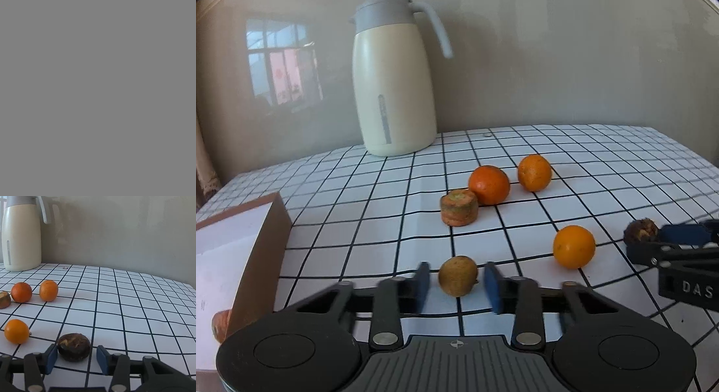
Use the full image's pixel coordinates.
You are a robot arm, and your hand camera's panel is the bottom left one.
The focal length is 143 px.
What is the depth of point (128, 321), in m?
0.229
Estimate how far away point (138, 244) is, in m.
0.411
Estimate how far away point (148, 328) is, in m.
0.215
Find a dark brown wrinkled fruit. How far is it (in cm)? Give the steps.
Position in the image: (74, 346)
Edge pixels: (74, 333), (74, 362)
Size in the image = 362 − 333 = 29 px
Actual size ≈ 3.1 cm
Depth = focal length × actual size / size in the image = 143 × 3.1 / 29 = 15.3 cm
